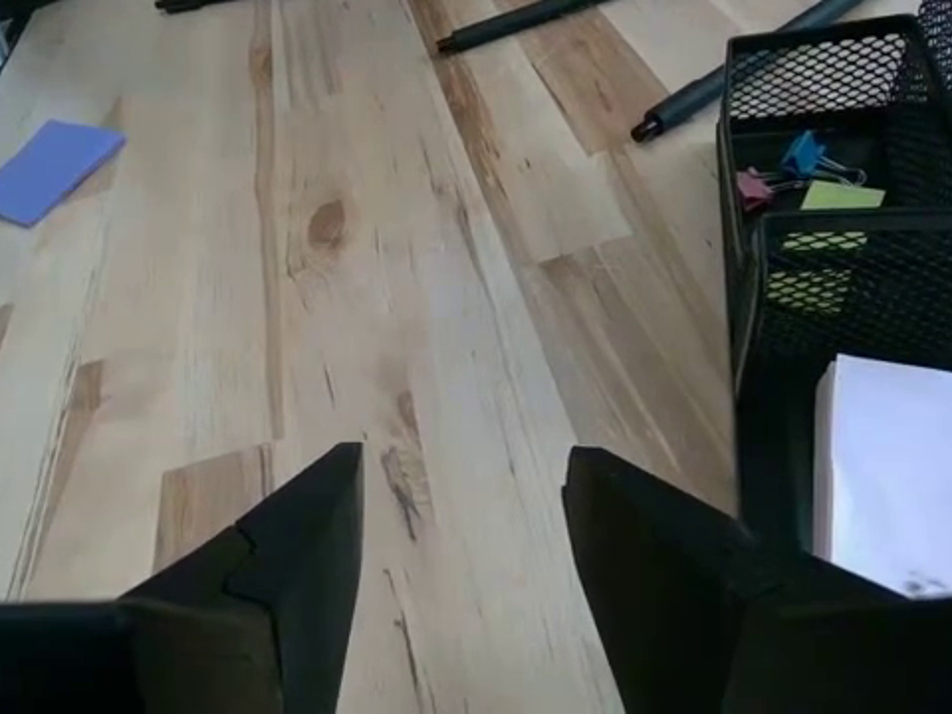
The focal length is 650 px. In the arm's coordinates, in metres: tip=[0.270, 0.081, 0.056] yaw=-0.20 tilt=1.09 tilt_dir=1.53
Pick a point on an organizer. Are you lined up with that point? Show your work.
Organizer: pixel (895, 284)
Going straight down, the gripper lands at: (532, 608)
Error right in the image ≈ 0.094 m
Error up in the image ≈ 0.051 m
Image right, in the arm's axes = (cos(yaw), sin(yaw)) = (cos(-0.20), sin(-0.20)) = (0.980, -0.199)
Image up, in the arm's axes = (-sin(yaw), cos(yaw)) = (0.199, 0.980)
Move = error right · image right + error up · image up = 0.094 · (0.980, -0.199) + 0.051 · (0.199, 0.980) = (0.102, 0.031) m
New position = tip + move = (0.270, 0.081) + (0.102, 0.031) = (0.372, 0.112) m
Length of the move = √(0.102² + 0.031²) = 0.107 m
Lined up (within 0.02 m)? 0.107 ≥ 0.02, so no
